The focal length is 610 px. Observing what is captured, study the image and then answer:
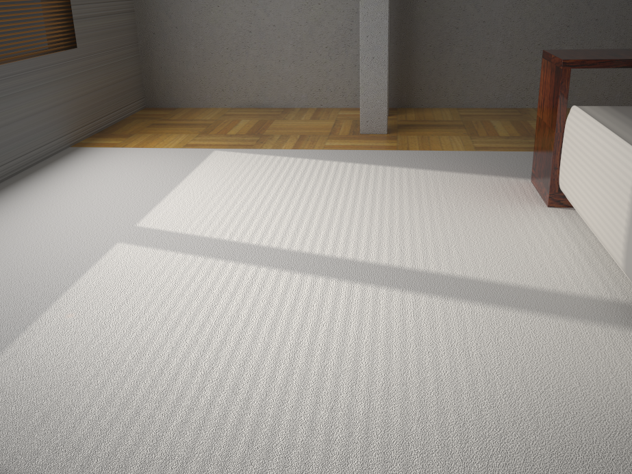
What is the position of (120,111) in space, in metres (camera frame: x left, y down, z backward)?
(1.66, -1.06, -5.02)

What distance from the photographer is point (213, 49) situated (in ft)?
17.2

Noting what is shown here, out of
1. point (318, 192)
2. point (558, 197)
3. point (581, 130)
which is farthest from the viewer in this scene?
point (318, 192)

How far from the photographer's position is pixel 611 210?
218 cm

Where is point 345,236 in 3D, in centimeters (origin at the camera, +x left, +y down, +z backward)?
(-13, 0, -271)

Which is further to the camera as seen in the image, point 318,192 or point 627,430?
point 318,192

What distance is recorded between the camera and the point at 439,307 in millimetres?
2135

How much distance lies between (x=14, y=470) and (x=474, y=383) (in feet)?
3.94

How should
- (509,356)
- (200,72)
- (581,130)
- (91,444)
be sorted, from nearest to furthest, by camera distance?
(91,444) → (509,356) → (581,130) → (200,72)

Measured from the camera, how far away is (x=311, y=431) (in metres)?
1.60

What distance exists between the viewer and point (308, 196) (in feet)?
10.5

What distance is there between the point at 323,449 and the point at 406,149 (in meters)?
2.75

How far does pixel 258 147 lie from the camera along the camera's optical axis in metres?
4.14

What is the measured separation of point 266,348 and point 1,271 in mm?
1261

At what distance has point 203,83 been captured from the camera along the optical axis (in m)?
5.37

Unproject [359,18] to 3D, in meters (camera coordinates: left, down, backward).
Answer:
(-0.37, -1.84, -4.97)

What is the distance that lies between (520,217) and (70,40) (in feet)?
12.0

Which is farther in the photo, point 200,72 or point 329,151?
point 200,72

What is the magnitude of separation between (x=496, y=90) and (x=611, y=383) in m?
3.79

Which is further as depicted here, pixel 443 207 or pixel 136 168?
pixel 136 168

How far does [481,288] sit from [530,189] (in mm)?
1192

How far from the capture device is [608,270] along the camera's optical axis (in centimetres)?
235

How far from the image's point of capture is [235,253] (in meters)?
2.58
